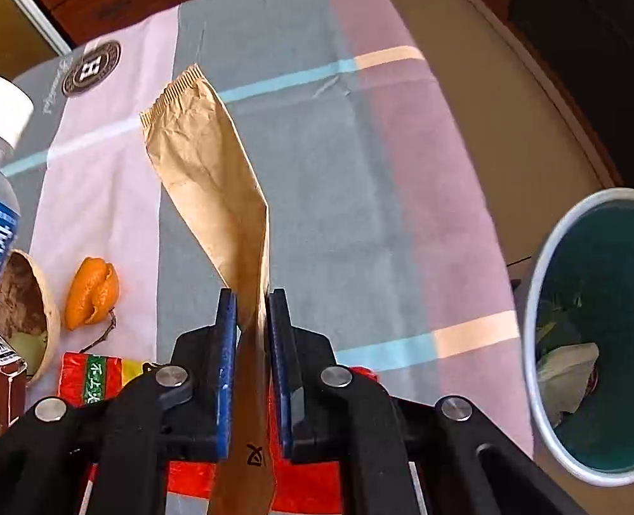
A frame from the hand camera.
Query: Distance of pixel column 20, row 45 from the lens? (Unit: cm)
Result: 78.4 cm
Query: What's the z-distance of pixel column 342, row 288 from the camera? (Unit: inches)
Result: 8.6 in
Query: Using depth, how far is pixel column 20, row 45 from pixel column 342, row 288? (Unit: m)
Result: 1.231 m
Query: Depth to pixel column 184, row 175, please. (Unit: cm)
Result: 14.1 cm
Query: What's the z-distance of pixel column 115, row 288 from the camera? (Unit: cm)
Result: 22.2 cm
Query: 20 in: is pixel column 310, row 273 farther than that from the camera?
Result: Nope
